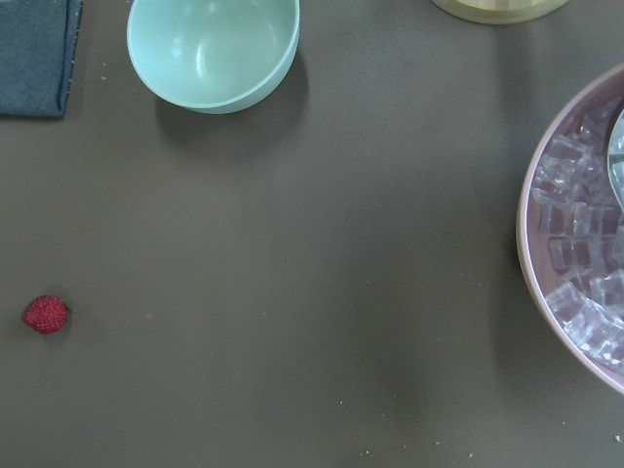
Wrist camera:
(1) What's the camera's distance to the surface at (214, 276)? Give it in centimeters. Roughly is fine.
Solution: Around 37 cm.
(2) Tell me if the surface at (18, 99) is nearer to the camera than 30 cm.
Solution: No
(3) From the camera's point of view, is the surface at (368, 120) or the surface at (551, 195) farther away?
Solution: The surface at (368, 120), by depth.
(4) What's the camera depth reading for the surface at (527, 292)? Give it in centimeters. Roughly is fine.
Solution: Roughly 32 cm.
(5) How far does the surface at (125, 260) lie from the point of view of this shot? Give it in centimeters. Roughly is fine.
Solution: 38 cm or so.
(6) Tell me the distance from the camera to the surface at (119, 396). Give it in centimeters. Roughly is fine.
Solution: The surface at (119, 396) sits about 37 cm away.
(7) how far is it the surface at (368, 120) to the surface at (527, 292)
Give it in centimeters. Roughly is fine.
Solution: 18 cm or so.
